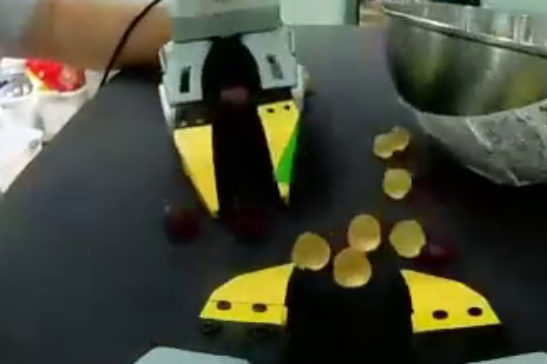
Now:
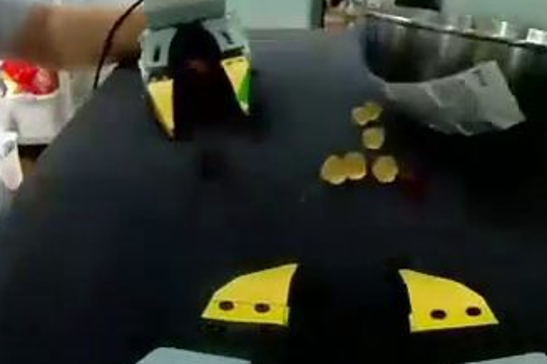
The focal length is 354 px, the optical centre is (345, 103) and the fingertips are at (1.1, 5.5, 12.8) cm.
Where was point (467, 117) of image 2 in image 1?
[524, 164]
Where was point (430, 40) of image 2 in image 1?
[478, 56]
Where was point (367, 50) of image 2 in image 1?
[397, 67]
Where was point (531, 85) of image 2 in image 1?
out of view
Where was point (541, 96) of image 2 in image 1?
out of view
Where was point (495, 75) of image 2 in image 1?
out of view
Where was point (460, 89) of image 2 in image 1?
[520, 128]
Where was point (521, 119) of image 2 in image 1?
out of view
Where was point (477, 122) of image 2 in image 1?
[536, 171]
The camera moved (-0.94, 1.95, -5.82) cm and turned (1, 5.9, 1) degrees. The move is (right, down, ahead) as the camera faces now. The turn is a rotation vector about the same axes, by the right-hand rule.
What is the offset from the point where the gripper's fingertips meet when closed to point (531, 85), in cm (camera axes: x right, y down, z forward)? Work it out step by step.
Same point in image 1: out of view, so can't triangulate
Depth ≈ 18.0 cm
Right of the camera ≈ 10.5 cm
Down from the camera ≈ -1.0 cm
From the fingertips = (right, down, depth) - fingertips = (10.5, -1.0, 18.0) - (1.1, 5.5, 12.8) = (9.4, -6.5, 5.2) cm
Would the fingertips close on that exact spot? no
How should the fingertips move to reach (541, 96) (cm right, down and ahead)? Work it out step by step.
Same point in image 1: out of view, so can't triangulate
Depth ≈ 18.3 cm
Right of the camera ≈ 11.4 cm
Down from the camera ≈ -0.4 cm
From the fingertips = (right, down, depth) - fingertips = (11.4, -0.4, 18.3) - (1.1, 5.5, 12.8) = (10.3, -5.9, 5.5) cm
Would the fingertips close on that exact spot? no
